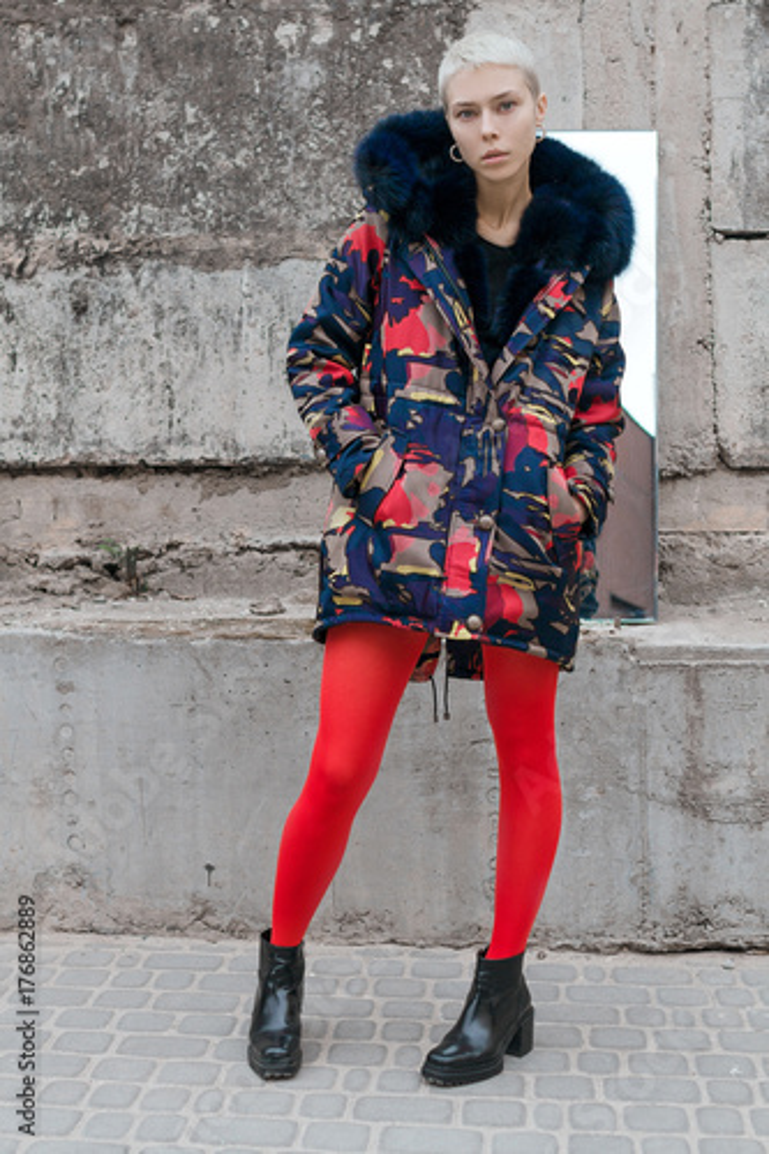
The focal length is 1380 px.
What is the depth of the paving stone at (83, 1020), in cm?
301.6
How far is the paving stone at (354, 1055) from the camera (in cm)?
283.0
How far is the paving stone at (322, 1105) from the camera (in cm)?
260.6
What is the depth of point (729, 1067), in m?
2.781
